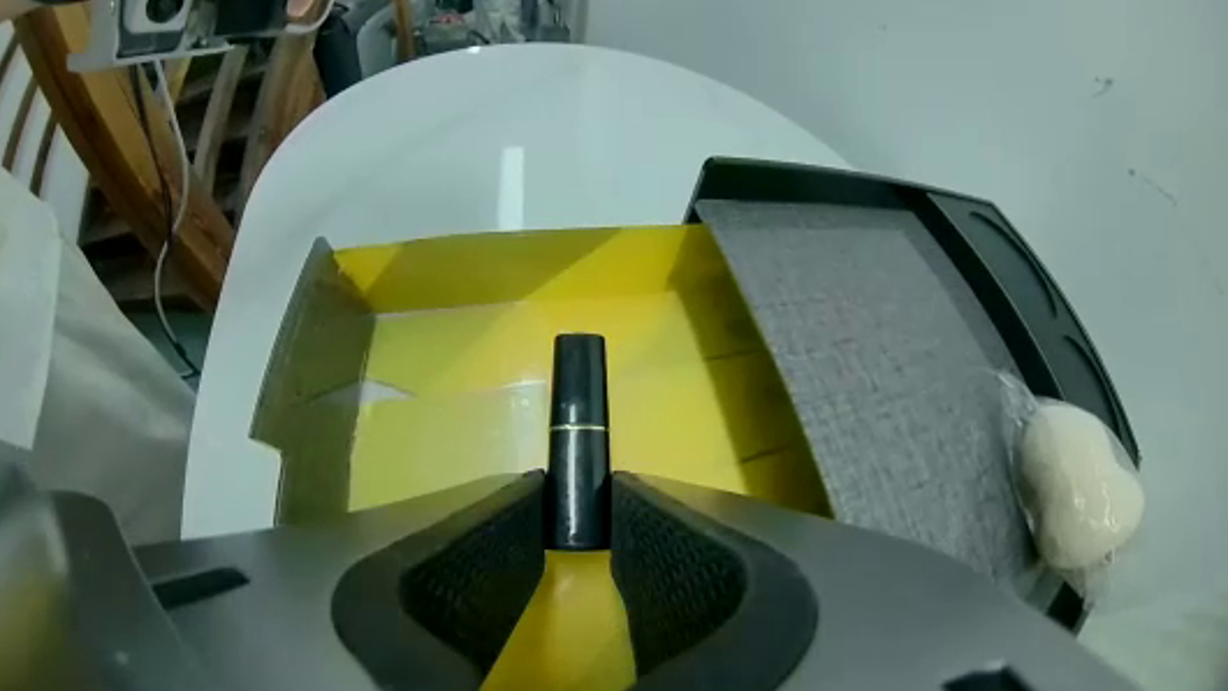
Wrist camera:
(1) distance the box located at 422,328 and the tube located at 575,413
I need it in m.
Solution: 0.084
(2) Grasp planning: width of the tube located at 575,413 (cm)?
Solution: 2.1
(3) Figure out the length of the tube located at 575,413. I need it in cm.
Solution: 7.8
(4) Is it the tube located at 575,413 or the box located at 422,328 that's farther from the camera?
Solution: box
